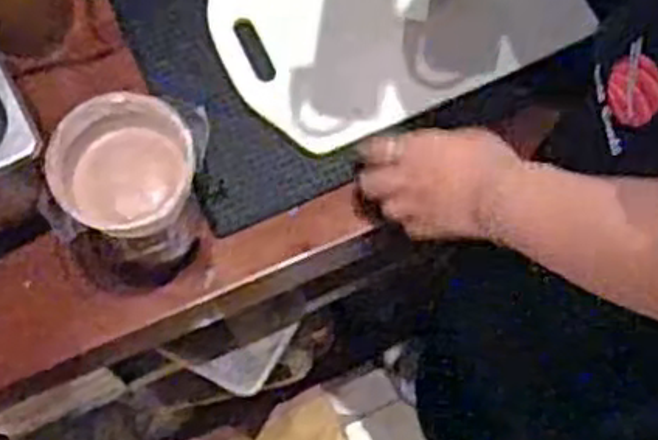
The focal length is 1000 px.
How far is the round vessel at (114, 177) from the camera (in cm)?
74.4
